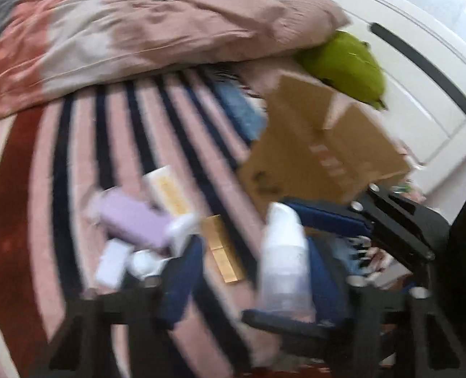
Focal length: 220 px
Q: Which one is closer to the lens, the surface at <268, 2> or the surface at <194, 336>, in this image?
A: the surface at <194, 336>
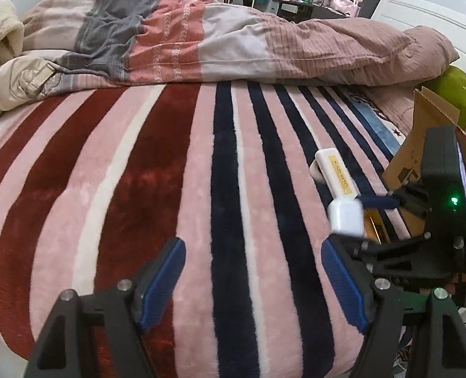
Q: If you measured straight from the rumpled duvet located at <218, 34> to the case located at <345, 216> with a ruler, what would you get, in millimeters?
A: 440 mm
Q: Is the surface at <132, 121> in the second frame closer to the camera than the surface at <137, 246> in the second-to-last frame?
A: no
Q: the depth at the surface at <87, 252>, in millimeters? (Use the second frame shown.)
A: 166 mm
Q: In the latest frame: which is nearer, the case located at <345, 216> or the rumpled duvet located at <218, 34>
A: the case
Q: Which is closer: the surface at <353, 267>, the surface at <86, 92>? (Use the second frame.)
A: the surface at <353, 267>
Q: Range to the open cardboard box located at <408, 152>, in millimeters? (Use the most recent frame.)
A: 252 mm
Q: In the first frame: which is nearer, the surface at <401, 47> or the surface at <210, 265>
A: the surface at <210, 265>
